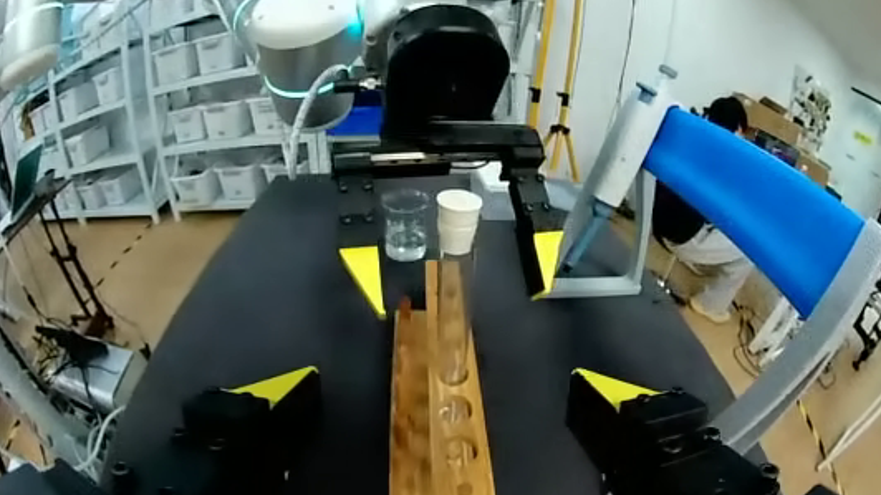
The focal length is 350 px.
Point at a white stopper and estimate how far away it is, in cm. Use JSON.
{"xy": [457, 204], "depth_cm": 15.9}
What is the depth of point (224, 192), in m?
1.926
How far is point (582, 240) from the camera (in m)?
0.334
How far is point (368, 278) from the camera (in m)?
0.174
